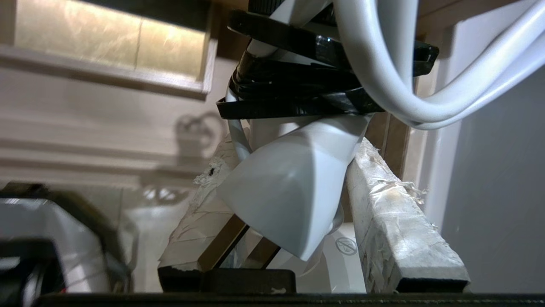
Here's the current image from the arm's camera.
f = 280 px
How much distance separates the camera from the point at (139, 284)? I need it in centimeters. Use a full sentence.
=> Measured from the camera, the point at (139, 284) is 95.2 cm away.
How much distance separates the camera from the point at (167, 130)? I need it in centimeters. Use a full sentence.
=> Measured from the camera, the point at (167, 130) is 68.9 cm away.
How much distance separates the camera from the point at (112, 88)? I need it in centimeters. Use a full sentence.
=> Measured from the camera, the point at (112, 88) is 63.6 cm away.
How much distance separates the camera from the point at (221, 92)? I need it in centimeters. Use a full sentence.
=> Measured from the camera, the point at (221, 92) is 71.8 cm away.
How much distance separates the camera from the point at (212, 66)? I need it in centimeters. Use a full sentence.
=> Measured from the camera, the point at (212, 66) is 60.0 cm away.
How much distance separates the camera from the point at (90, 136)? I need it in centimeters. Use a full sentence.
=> Measured from the camera, the point at (90, 136) is 63.1 cm away.
